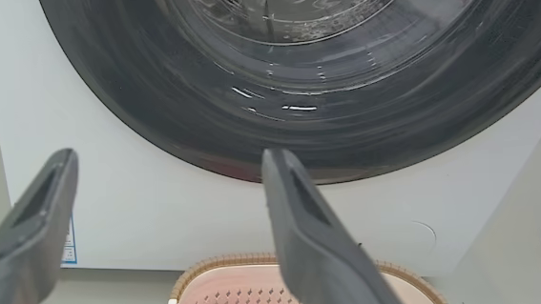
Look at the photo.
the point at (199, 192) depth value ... 52.6 centimetres.
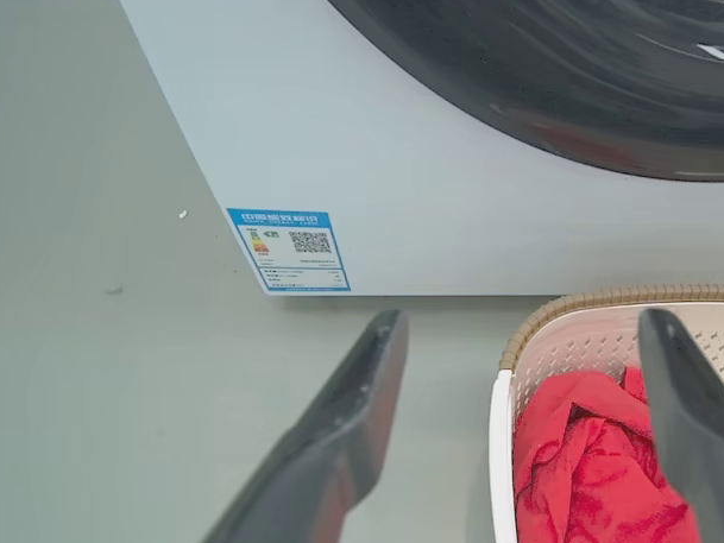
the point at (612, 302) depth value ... 35.1 centimetres.
